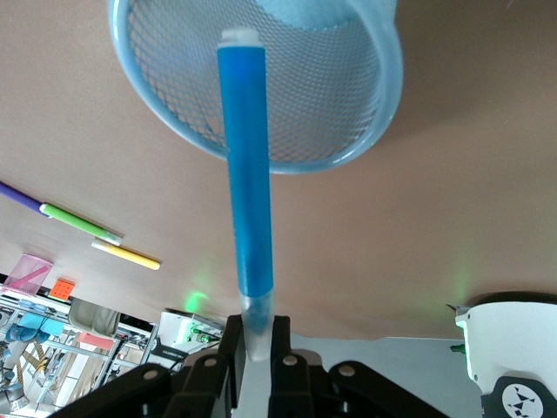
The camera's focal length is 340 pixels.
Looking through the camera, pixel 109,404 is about 9.4 cm away.
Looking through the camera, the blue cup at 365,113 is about 12.3 cm away.
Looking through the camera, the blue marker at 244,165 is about 11.0 cm away.
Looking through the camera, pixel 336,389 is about 10.5 cm away.
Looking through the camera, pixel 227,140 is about 11.0 cm away.
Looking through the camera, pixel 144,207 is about 45.4 cm away.
